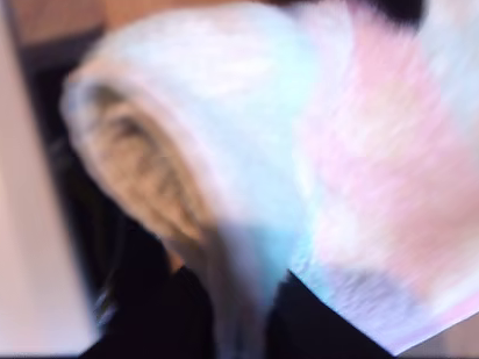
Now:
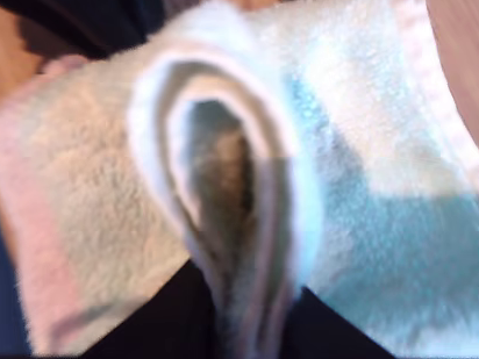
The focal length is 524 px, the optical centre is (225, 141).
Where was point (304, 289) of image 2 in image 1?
on the gripper
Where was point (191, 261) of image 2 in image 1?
on the gripper
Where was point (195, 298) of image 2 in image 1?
on the gripper
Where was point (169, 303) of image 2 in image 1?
on the gripper
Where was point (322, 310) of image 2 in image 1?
on the gripper
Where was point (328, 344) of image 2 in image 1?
on the gripper
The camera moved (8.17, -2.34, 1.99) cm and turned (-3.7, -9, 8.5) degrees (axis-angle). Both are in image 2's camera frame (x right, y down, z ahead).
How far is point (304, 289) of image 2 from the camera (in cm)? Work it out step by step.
In image 1: it moves with the camera, so can't triangulate
Depth ≈ 10.0 cm
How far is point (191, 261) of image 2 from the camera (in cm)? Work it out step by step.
In image 1: it moves with the camera, so can't triangulate
Depth ≈ 11.2 cm
